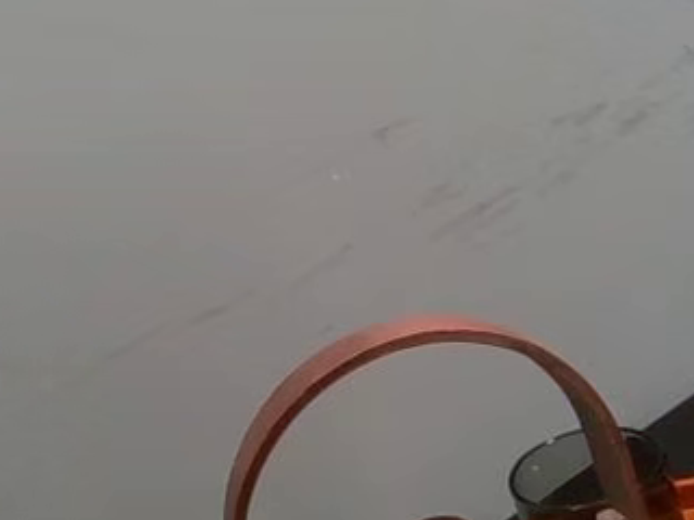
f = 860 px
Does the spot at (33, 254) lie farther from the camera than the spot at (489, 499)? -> No.
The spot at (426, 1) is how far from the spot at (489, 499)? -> About 27.4 cm apart.
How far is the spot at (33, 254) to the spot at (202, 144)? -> Straight line: 9.4 cm.
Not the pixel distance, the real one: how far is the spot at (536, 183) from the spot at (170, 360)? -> Around 22.1 cm, point to point.
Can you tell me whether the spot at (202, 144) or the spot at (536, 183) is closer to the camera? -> The spot at (202, 144) is nearer the lens.
